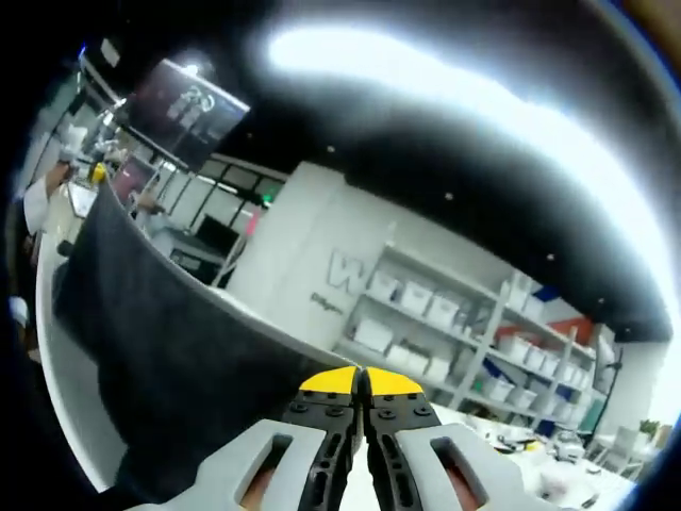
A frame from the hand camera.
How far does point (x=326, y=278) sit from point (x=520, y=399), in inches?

Just about 123.3 in.

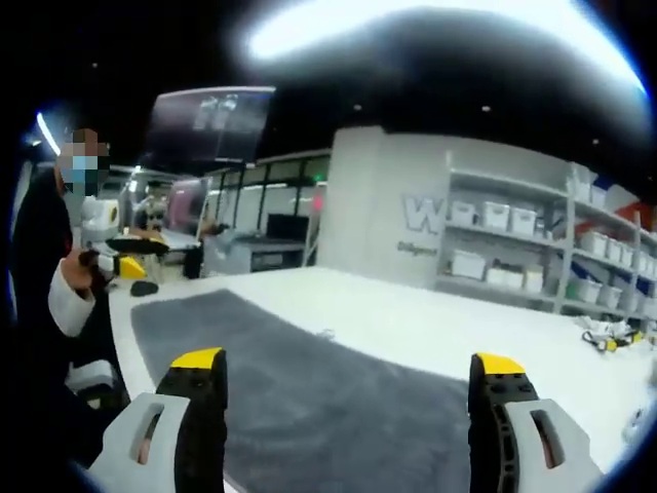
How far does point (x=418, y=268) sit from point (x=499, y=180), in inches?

Just about 58.8 in.

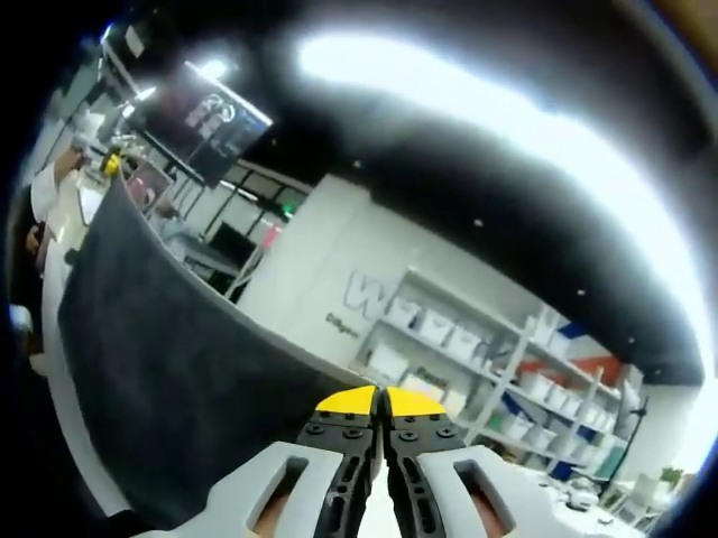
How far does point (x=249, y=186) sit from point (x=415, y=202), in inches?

Just about 132.6 in.

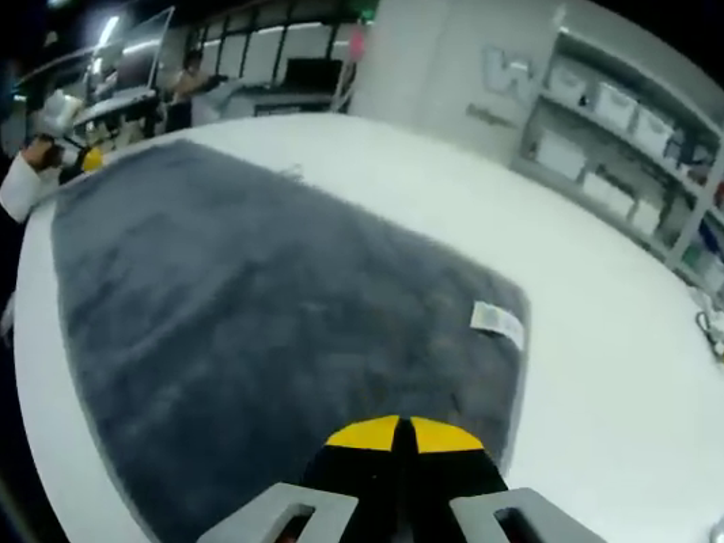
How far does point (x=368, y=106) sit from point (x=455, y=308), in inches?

Just about 111.9 in.

